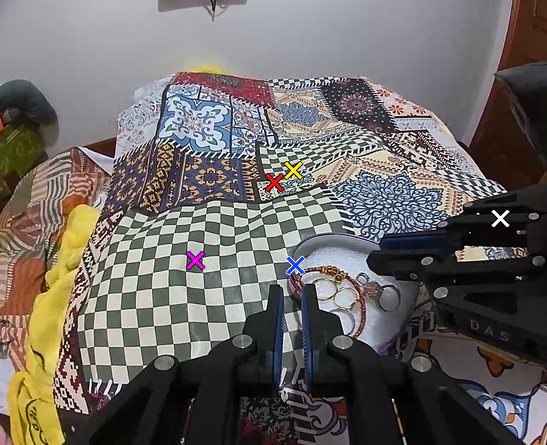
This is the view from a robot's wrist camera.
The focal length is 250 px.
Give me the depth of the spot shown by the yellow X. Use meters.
0.357 meters
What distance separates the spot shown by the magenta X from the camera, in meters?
0.207 meters
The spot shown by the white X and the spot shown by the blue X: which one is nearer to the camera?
the spot shown by the white X
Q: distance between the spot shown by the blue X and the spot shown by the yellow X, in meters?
0.199 meters
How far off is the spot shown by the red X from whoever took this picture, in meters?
0.336 meters
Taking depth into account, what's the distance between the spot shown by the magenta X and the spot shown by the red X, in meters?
0.168 meters
